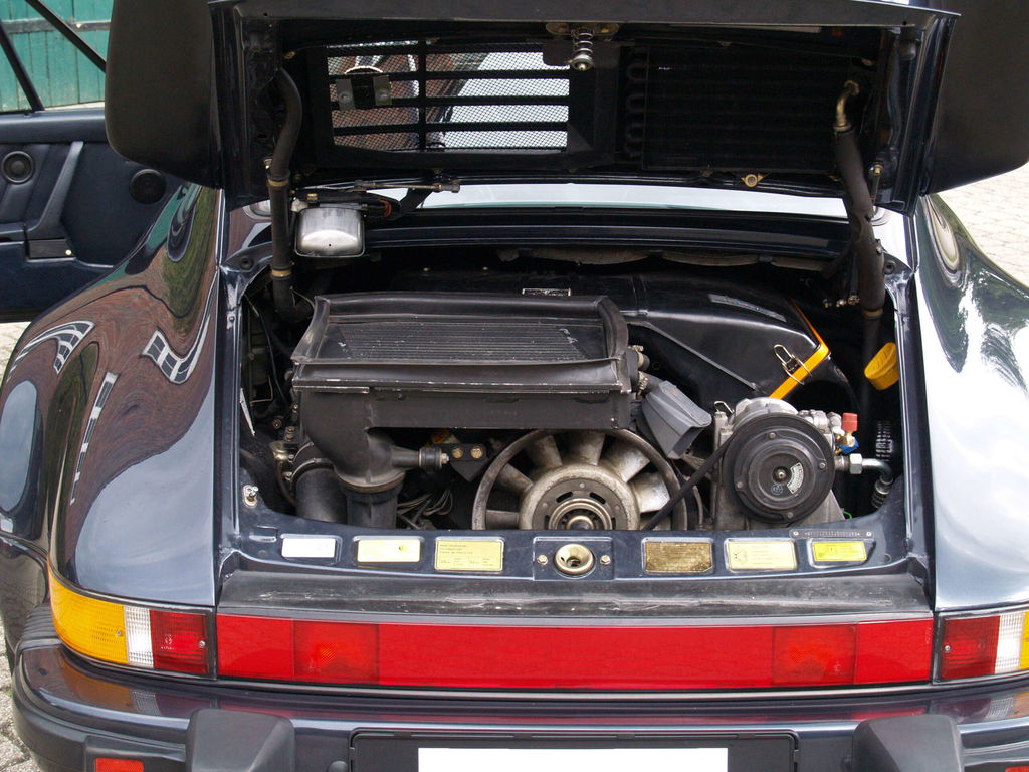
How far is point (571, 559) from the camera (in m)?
2.477
